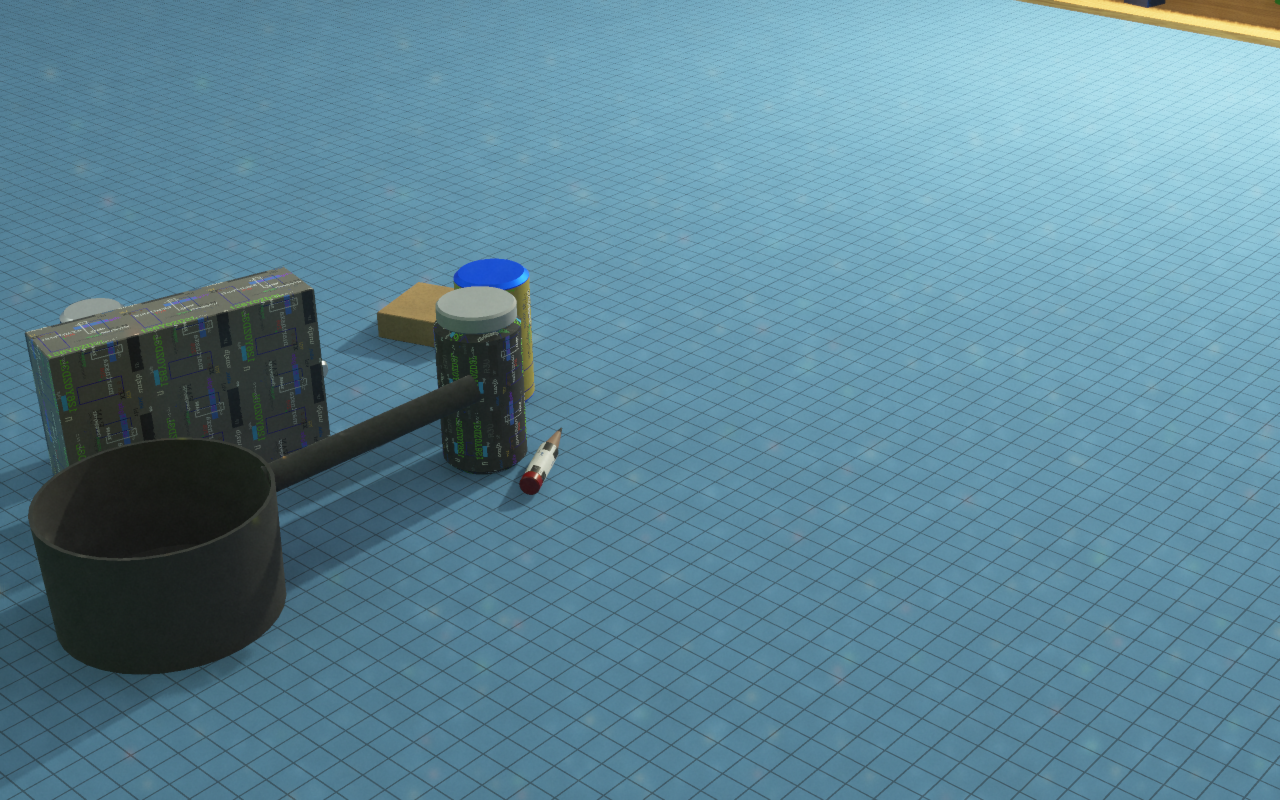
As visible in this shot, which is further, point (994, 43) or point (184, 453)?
point (994, 43)

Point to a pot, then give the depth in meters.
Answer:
(178, 513), 1.299 meters

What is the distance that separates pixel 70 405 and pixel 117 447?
54mm

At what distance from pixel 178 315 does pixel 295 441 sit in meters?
0.15

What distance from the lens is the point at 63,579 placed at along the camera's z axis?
1.15 m

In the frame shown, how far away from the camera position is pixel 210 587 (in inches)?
45.51

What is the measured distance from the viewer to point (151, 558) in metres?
1.13

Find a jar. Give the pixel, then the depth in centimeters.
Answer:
(496, 366), 136.1 centimeters

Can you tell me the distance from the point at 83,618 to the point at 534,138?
1151mm

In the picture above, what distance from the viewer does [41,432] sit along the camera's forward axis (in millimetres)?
1485

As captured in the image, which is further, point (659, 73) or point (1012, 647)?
point (659, 73)

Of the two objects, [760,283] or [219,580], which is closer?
[219,580]

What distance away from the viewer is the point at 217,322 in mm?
1324

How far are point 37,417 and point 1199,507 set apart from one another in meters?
1.00

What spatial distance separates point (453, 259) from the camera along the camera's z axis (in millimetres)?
1821

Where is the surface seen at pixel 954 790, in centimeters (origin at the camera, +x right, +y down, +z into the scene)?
(19.5, 24.3, 105.3)

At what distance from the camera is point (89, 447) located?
1.30 meters

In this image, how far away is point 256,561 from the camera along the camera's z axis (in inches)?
46.60

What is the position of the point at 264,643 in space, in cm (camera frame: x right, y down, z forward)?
(-26.6, 17.3, 120.1)
